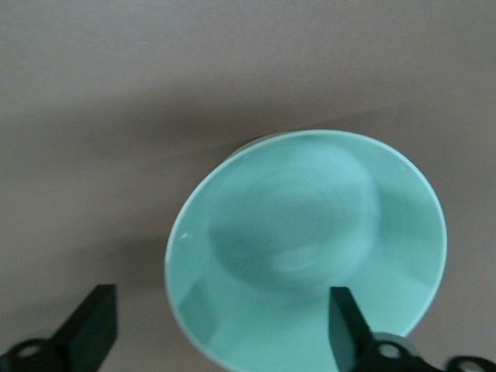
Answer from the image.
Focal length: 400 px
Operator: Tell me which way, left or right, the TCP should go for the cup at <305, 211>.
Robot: Right
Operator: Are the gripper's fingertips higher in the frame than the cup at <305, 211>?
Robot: No
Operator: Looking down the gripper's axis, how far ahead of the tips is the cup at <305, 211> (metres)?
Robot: Roughly 0.034 m
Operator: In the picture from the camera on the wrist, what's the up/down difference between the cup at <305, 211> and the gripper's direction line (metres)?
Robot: 0.027 m up
